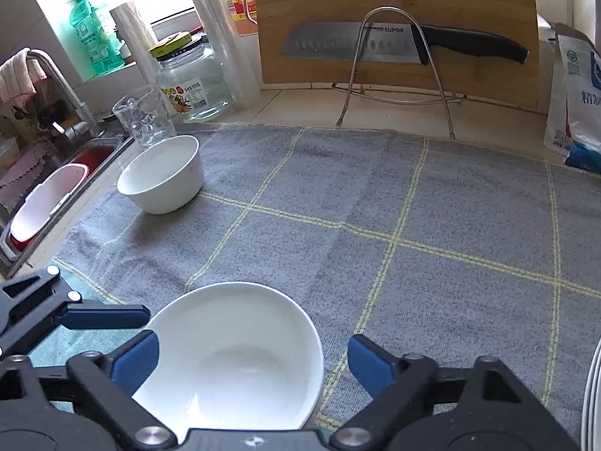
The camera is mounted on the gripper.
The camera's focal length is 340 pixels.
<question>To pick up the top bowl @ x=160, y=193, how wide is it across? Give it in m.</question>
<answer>It measures about 0.088 meters.</answer>
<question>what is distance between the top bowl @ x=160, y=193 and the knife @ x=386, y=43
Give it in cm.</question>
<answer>It's about 30.4 centimeters.</answer>
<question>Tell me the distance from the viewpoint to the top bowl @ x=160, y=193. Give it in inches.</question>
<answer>Roughly 13.8 inches from the viewpoint.</answer>
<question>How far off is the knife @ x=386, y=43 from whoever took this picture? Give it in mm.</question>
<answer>The depth is 302 millimeters.</answer>
